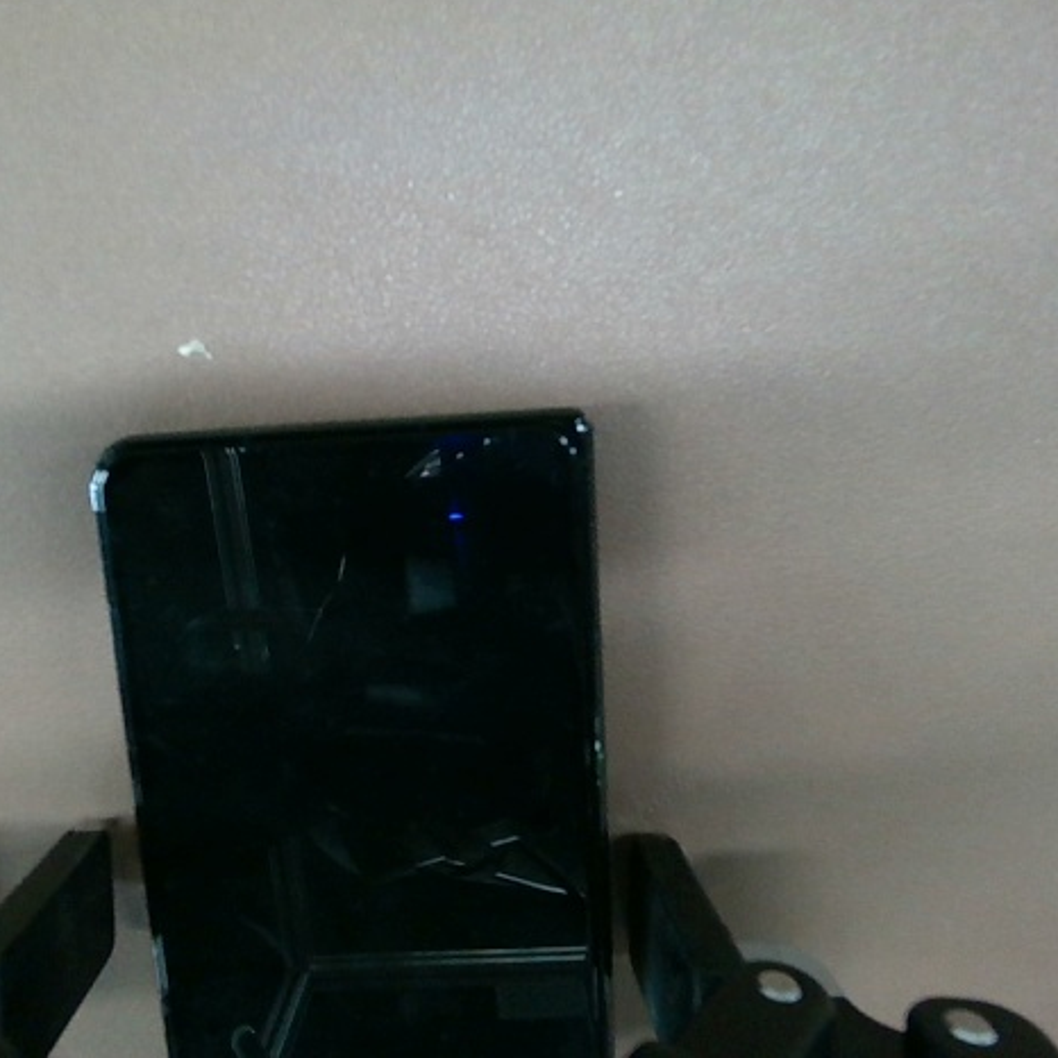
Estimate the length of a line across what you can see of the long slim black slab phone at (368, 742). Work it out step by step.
Real size: about 6.8 cm
Edges: (131, 752), (603, 733)
Apparent size = sqrt((603 - 131)^2 + (752 - 733)^2) = 472 px
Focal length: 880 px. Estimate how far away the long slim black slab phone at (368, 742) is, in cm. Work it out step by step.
Depth = focal length * real size / apparent size = 880 * 6.8 / 472 = 12.7 cm
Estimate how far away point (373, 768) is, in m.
0.13
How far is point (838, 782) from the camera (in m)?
0.14
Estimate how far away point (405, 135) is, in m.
0.12
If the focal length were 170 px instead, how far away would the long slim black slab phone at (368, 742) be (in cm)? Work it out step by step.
Depth = focal length * real size / apparent size = 170 * 6.8 / 472 = 2.4 cm
